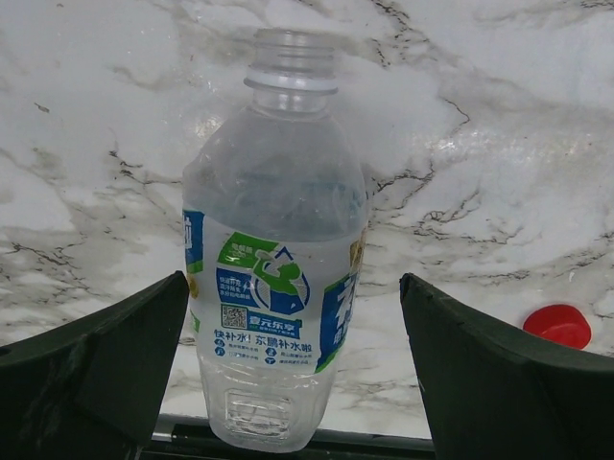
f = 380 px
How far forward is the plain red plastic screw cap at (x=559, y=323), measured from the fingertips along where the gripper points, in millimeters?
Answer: It's 12 mm.
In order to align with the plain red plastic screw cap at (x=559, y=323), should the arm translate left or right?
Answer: For the plain red plastic screw cap at (x=559, y=323), it's right.
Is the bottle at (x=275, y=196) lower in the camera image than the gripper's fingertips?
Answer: No.
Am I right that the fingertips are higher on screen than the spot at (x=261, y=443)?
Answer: Yes.
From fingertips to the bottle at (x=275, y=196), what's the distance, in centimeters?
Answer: Something like 3.8 cm.
